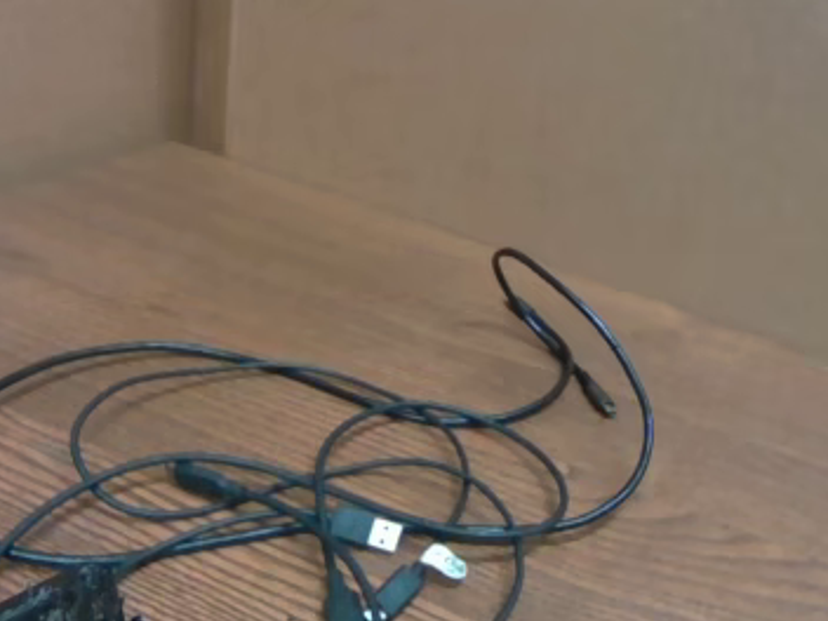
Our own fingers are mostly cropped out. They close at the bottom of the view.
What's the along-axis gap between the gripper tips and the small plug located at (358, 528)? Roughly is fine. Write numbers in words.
Eight inches.
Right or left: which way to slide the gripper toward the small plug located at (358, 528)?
Left.
